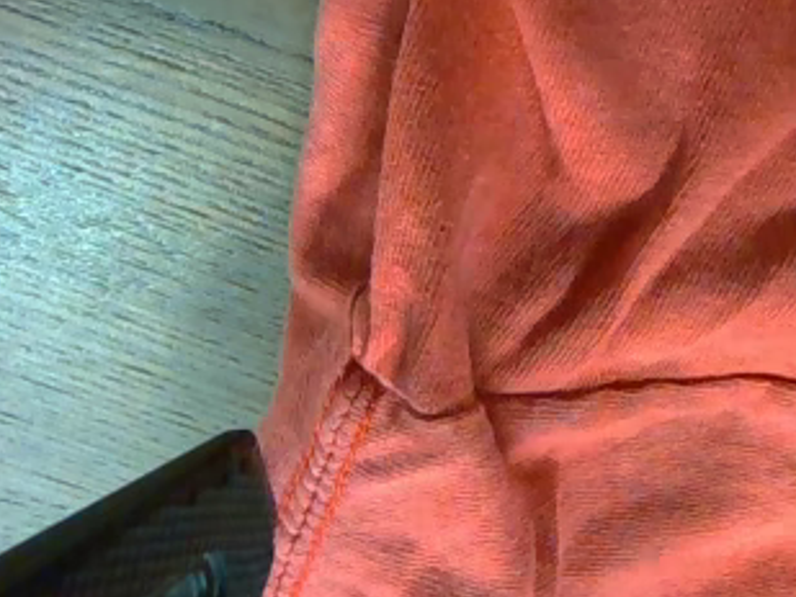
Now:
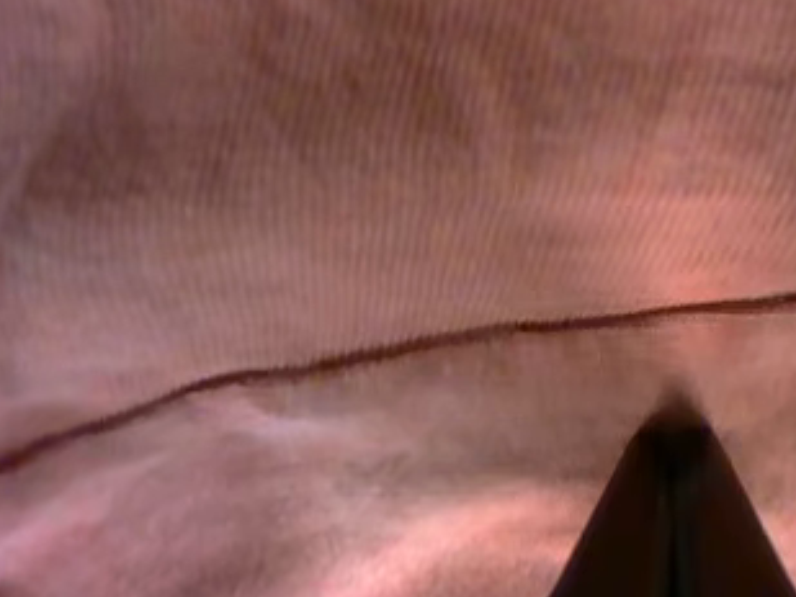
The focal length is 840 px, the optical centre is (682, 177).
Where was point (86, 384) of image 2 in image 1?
[707, 353]
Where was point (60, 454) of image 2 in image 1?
[645, 389]
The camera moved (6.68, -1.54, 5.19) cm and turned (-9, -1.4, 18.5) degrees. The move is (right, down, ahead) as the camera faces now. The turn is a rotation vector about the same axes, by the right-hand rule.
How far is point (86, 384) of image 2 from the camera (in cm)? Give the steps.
Same point in image 1: (707, 353)
Lens distortion: too large to triangulate
Estimated depth ≈ 7.6 cm
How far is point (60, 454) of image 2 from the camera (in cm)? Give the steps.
Same point in image 1: (645, 389)
Lens distortion: too large to triangulate
Estimated depth ≈ 8.2 cm
